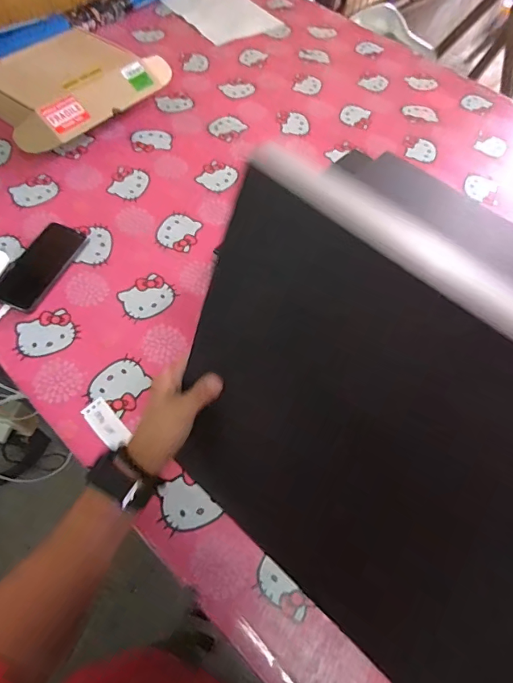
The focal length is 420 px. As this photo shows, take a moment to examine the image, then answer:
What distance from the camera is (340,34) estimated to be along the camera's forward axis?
1097mm

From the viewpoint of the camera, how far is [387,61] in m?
1.041

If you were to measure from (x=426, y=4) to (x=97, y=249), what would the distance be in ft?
8.007

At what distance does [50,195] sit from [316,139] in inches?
21.19

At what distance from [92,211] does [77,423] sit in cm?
39.1

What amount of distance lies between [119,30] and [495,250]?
103.3 cm

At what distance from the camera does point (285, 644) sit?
1.499 feet

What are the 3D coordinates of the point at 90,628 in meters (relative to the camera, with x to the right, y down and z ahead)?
(-0.233, 0.402, 0.605)

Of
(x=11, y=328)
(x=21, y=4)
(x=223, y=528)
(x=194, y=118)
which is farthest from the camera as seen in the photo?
(x=21, y=4)

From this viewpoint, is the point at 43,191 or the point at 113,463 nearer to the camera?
the point at 113,463

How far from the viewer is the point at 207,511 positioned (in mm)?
517

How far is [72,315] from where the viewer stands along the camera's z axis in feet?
2.080

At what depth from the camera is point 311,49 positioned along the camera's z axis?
1.042 meters

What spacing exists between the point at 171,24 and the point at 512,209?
95.6 cm

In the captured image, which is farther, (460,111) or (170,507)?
(460,111)

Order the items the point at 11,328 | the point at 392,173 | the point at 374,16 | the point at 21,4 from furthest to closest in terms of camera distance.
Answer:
the point at 374,16
the point at 21,4
the point at 392,173
the point at 11,328

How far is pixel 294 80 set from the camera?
95.9cm

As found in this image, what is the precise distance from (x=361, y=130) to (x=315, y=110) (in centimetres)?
11.3

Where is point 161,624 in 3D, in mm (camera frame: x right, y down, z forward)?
(-135, 401, 610)

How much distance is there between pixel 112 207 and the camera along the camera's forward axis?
0.750 metres

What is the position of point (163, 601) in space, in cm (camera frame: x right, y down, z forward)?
(-13.6, 37.9, 62.7)

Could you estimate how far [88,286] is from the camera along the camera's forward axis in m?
0.656

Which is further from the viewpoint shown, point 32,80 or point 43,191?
point 32,80
